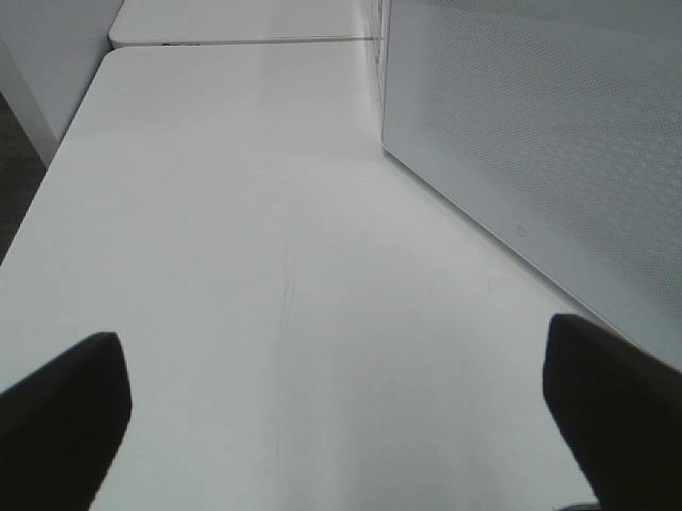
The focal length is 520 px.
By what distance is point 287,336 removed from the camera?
40.6cm

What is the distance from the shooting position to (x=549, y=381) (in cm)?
12.0

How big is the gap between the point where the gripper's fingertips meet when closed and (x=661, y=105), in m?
0.26

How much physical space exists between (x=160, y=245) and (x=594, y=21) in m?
0.37

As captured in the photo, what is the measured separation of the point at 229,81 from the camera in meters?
0.63

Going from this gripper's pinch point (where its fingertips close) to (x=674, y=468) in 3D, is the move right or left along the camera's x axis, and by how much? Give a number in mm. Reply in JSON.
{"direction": "right", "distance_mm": 51}

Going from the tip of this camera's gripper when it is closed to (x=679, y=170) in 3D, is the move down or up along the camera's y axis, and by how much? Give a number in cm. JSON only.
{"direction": "up", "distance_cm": 6.6}

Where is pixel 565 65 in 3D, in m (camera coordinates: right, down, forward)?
(0.139, -0.102, 0.325)

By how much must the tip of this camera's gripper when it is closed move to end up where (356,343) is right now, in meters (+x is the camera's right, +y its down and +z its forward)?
(0.013, 0.053, 0.281)

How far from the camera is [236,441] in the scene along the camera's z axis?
1.168 feet

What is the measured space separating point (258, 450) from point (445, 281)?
196 mm

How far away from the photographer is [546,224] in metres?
0.40

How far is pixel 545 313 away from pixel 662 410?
353 mm

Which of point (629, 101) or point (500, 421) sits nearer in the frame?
point (629, 101)

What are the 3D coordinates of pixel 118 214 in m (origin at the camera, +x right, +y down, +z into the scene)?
(-0.207, -0.017, 0.496)

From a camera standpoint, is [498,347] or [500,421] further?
[498,347]

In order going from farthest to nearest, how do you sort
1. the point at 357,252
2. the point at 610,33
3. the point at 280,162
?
the point at 280,162, the point at 357,252, the point at 610,33

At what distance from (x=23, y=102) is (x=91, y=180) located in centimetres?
10.1

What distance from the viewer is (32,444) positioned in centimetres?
8.6

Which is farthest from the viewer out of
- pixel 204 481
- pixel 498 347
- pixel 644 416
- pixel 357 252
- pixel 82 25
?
pixel 82 25

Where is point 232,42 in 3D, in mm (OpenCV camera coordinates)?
(-140, -250, 695)

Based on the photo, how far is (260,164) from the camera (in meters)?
0.54

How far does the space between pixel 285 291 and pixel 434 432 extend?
0.16 metres

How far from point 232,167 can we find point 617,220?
350 mm

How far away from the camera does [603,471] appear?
0.330ft

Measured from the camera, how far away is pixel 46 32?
1.801ft

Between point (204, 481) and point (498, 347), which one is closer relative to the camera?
point (204, 481)
